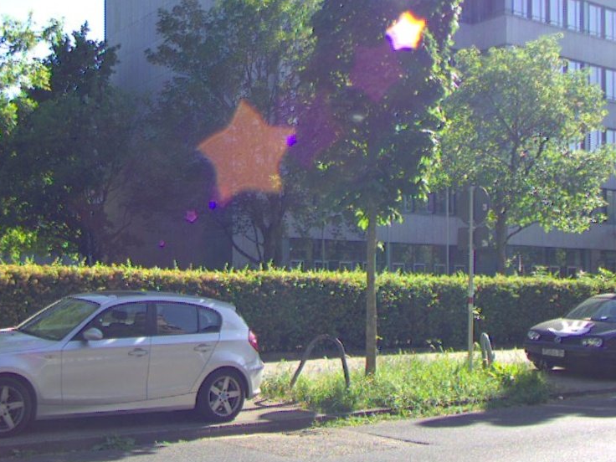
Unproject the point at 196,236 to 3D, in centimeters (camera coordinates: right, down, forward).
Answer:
(-591, 27, 4343)

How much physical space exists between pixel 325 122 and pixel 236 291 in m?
5.50

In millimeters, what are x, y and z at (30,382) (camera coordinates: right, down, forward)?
(-2754, 1452, 7856)

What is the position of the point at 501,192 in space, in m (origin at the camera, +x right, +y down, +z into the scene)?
(6.74, -1.32, 32.06)

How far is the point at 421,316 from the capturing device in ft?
64.1

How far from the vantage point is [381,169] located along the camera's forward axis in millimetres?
11674

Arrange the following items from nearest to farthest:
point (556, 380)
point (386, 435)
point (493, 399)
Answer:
point (386, 435)
point (493, 399)
point (556, 380)

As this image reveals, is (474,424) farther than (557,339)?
No

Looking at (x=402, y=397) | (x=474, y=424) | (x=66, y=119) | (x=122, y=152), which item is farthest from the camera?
(x=122, y=152)

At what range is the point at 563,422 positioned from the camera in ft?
34.8

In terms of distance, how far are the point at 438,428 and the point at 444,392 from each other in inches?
86.5

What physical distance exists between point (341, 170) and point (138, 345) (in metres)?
4.33

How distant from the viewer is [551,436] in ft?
30.5

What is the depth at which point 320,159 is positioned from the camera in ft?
40.0

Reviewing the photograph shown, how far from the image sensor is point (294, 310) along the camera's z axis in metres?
16.9

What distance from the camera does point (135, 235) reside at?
157 ft

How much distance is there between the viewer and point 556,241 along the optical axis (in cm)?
5468

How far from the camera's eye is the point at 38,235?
50993 millimetres

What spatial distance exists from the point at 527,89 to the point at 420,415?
22607 mm

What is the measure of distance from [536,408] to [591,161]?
2449cm

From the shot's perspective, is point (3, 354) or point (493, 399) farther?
point (493, 399)

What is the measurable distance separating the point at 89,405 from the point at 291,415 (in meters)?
2.66

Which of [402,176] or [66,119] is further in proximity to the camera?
[66,119]
